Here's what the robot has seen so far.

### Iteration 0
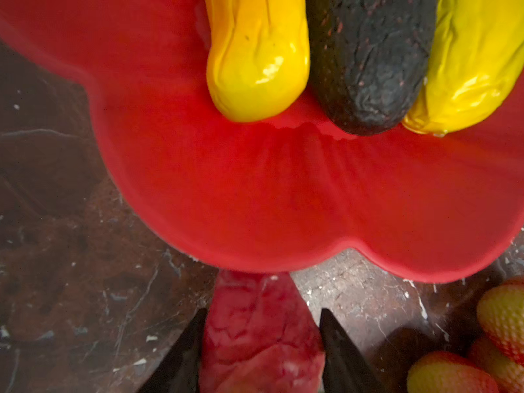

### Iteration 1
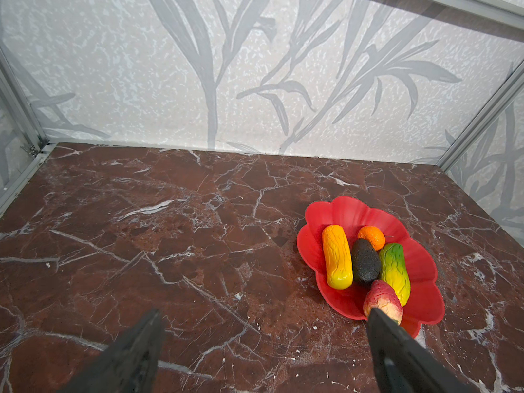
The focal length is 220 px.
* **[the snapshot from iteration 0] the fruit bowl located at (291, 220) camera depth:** 7.8 cm
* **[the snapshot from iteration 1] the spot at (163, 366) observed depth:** 27.3 cm
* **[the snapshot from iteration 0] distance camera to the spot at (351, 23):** 7.9 cm
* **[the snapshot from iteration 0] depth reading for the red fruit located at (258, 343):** 7.3 cm
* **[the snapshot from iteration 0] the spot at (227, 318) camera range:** 7.8 cm
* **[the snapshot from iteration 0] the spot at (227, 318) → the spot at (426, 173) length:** 10.7 cm
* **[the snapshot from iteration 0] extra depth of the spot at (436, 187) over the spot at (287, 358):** 2.8 cm
